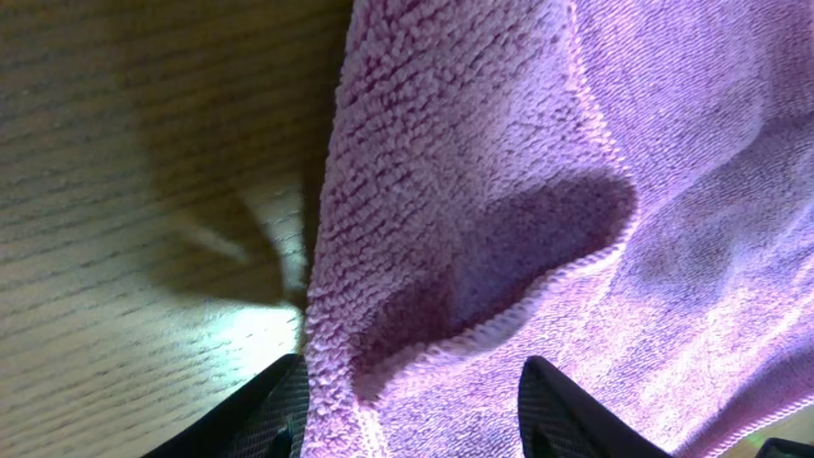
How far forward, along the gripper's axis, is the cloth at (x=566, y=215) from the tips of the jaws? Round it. Roughly 3 cm.
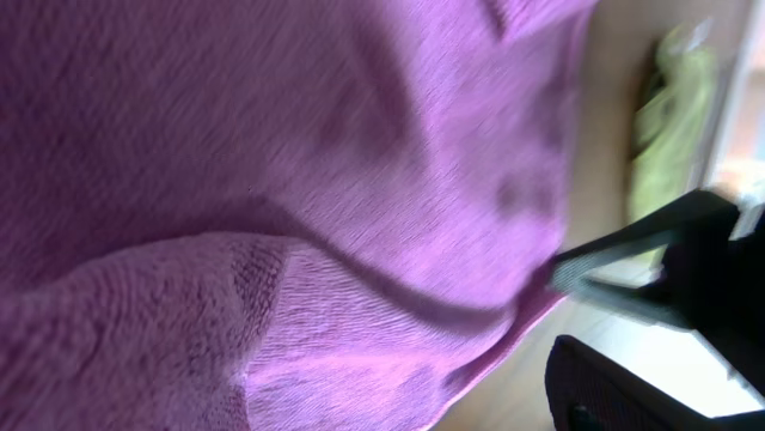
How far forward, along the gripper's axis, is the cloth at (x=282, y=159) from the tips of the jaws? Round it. Roughly 3 cm.
